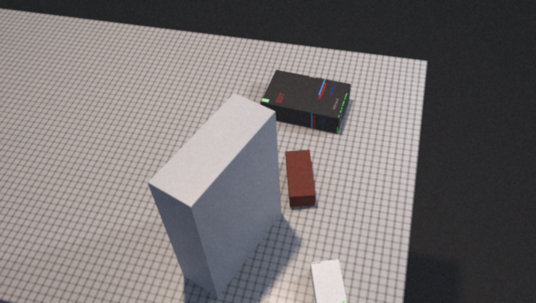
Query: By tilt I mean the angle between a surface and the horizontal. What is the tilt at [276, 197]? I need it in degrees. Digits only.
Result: 90
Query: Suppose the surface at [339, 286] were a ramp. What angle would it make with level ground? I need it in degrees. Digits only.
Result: 0
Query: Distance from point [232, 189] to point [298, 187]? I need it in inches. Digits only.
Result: 8.4
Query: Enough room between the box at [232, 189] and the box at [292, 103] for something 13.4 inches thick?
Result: nope
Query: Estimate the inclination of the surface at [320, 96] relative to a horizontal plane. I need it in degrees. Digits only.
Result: 0
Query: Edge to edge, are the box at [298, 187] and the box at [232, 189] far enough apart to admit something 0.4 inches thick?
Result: yep
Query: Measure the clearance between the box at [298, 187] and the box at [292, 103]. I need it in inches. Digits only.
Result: 2.8
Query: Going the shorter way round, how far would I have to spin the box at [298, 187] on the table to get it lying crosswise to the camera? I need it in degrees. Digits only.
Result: 87
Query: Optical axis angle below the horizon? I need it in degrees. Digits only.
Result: 51
